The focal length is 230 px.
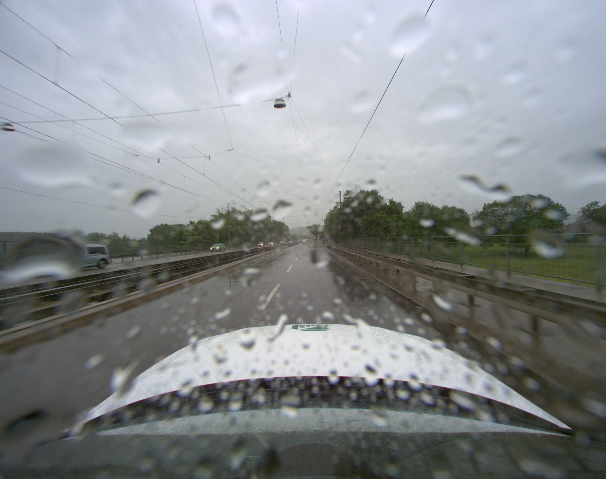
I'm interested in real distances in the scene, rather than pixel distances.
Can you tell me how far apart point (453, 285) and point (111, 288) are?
10217 millimetres

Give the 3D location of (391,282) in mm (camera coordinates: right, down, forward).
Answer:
(2754, 1415, 7386)

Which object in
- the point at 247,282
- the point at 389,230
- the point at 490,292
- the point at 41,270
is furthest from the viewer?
the point at 389,230

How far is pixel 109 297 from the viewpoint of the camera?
6.16 metres

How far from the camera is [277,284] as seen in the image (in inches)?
302

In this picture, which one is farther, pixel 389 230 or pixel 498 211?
pixel 498 211

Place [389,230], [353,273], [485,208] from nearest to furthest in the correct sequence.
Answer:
[353,273] → [389,230] → [485,208]

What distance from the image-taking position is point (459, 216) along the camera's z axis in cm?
6122

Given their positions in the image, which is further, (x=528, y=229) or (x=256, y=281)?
(x=528, y=229)

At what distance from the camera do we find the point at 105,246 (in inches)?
678

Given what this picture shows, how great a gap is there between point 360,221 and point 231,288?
35.1 meters

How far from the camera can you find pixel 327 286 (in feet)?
23.3

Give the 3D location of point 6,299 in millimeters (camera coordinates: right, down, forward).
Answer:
(-7771, 1557, 5857)

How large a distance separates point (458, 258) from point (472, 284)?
22.8ft

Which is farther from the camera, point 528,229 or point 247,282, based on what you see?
point 528,229

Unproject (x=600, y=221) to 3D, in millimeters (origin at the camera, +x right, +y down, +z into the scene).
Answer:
(87164, -4902, 67268)

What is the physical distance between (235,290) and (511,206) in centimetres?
7103

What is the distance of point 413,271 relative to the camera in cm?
660

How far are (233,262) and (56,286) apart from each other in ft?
26.3

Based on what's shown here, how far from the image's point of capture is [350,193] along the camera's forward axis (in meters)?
42.2

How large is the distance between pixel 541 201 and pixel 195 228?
82638 millimetres

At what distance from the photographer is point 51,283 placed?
890 cm

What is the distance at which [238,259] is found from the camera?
17.5m
